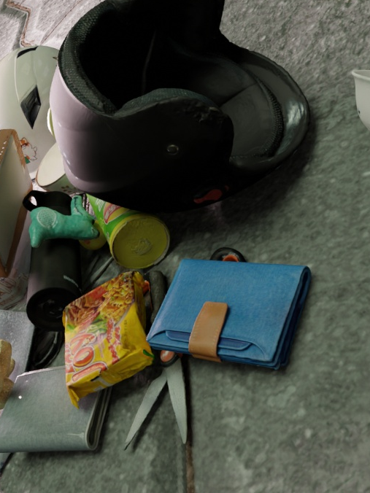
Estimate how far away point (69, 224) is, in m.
0.842
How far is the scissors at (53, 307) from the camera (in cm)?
86.2
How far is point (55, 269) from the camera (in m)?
0.852
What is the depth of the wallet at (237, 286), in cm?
61.7
